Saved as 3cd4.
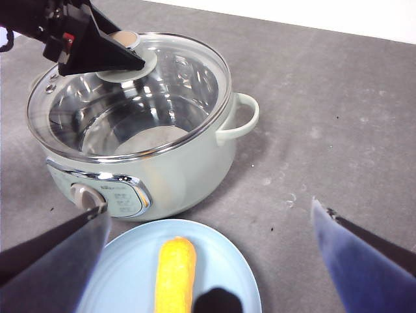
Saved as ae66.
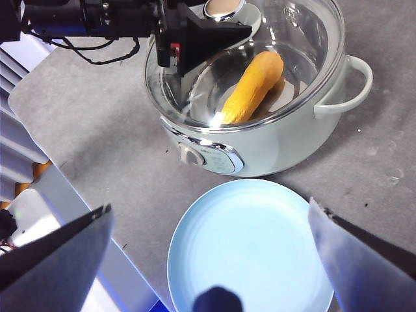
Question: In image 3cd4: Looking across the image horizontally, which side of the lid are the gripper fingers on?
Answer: right

